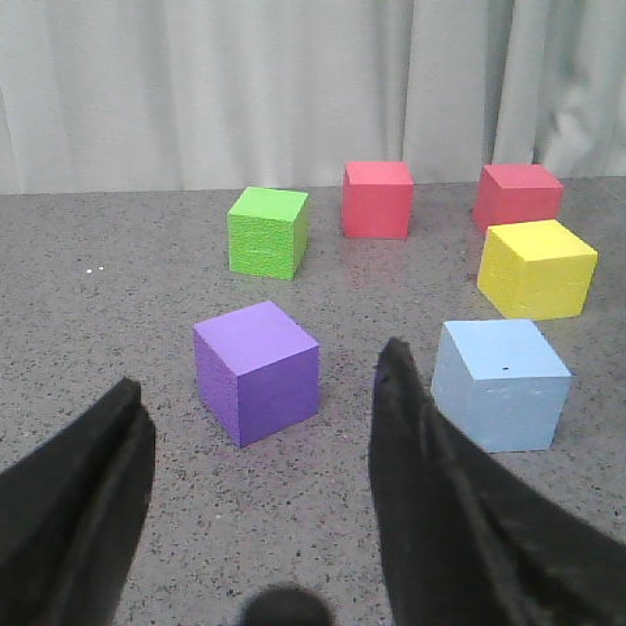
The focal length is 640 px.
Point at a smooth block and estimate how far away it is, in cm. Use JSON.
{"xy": [500, 381], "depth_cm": 37.3}
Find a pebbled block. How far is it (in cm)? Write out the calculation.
Position in the image: (268, 221)
Opposite edges: (263, 275), (271, 189)
Apparent size = √((271 - 263)² + (275 - 189)²) = 86 px
Real size ≈ 8.0 cm
Distance = focal length × real size / apparent size = 640 × 8.0 / 86 = 59.5 cm
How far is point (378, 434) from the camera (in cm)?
12.0
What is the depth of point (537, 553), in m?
0.068
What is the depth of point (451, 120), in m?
0.726
